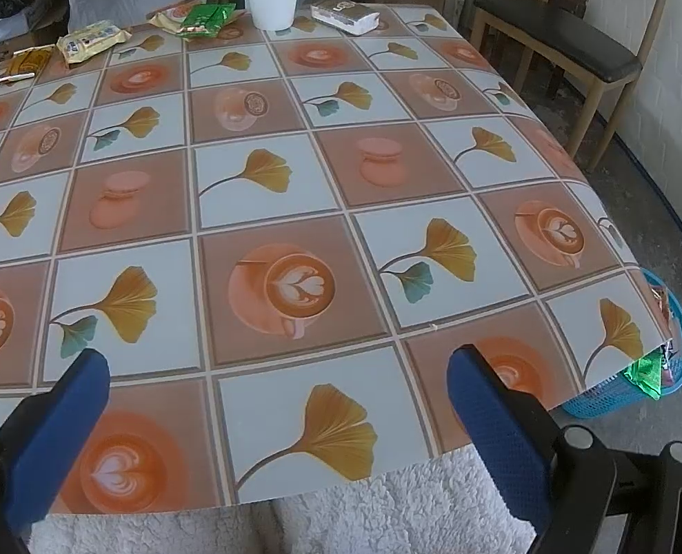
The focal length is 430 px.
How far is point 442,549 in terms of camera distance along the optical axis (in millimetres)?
198

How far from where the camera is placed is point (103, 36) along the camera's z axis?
406 millimetres

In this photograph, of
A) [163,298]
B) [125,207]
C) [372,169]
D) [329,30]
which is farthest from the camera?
[329,30]

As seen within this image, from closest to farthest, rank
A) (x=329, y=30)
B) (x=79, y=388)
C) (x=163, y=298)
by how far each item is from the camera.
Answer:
1. (x=79, y=388)
2. (x=163, y=298)
3. (x=329, y=30)

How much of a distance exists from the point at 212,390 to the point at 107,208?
0.521 feet

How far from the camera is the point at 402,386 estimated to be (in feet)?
0.698

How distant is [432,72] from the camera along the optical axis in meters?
0.425

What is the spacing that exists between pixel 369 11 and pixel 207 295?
43.6 cm

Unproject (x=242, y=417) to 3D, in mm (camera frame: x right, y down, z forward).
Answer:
(-46, 69, 194)

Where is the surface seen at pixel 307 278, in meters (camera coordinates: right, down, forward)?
(-0.020, 0.001, 0.248)

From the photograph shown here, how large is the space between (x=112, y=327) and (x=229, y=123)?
0.204 meters

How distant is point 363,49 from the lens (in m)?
0.449

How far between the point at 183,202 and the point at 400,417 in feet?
0.647

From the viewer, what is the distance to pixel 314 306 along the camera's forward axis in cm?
23.7

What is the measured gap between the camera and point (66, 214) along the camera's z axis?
257 millimetres

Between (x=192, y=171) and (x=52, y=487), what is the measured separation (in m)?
0.266

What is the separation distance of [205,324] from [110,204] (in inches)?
5.00

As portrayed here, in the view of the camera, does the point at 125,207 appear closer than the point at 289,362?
No

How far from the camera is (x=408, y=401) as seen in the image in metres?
0.208

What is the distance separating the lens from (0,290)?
21.2cm

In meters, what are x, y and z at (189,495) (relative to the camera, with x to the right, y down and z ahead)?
(-0.065, 0.102, 0.168)

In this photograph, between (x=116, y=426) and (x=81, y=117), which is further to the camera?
(x=81, y=117)

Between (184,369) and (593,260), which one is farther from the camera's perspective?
(593,260)
